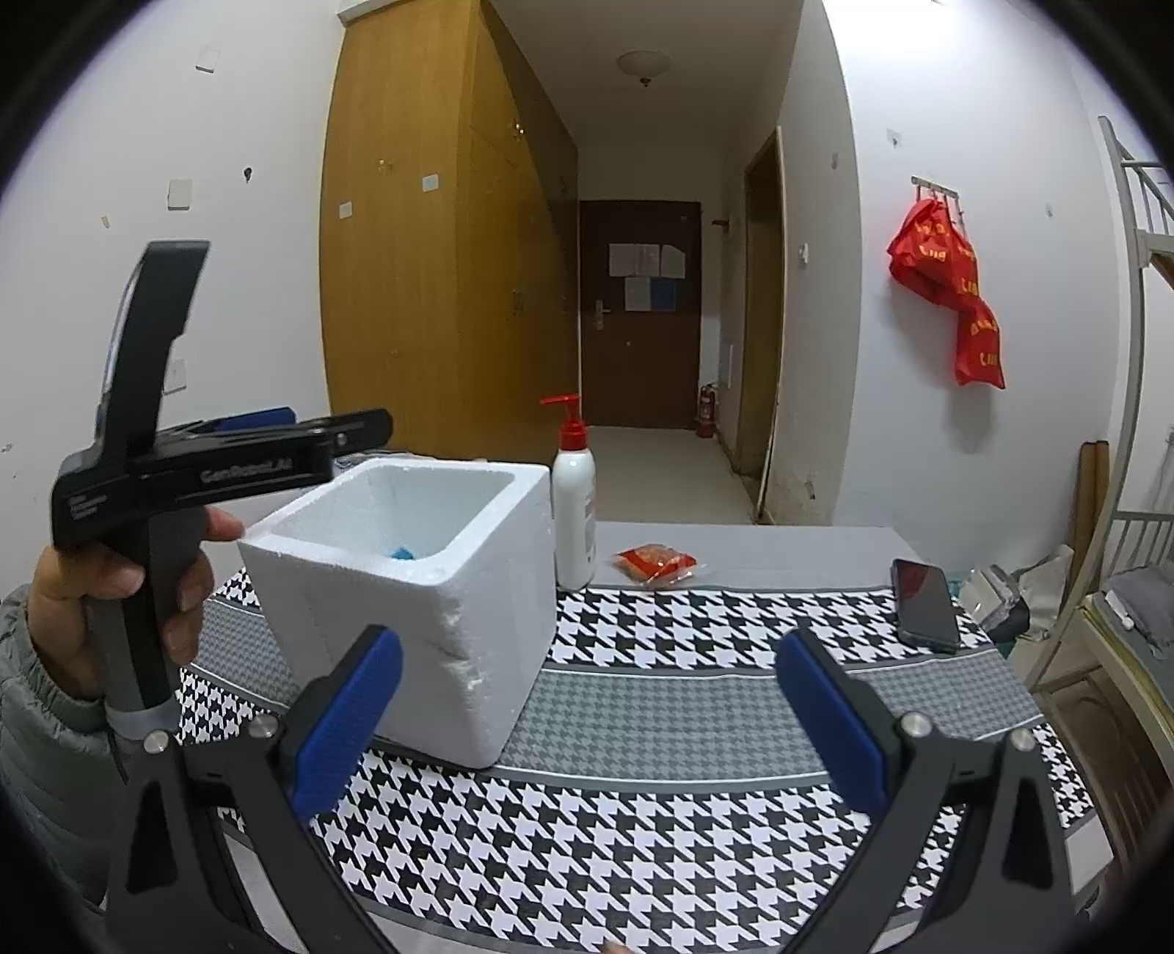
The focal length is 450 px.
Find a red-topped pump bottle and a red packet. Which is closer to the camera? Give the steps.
Red-topped pump bottle: at (574, 507), depth ~ 43.4 cm
Red packet: at (655, 563), depth ~ 47.9 cm
Depths: 43.4 < 47.9
Answer: red-topped pump bottle
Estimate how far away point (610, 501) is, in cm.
257.4
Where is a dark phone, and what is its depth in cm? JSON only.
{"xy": [927, 602], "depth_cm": 38.8}
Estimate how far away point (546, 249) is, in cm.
242.6
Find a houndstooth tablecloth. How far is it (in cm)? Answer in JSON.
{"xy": [661, 808], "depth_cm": 23.7}
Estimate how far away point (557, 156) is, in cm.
240.8
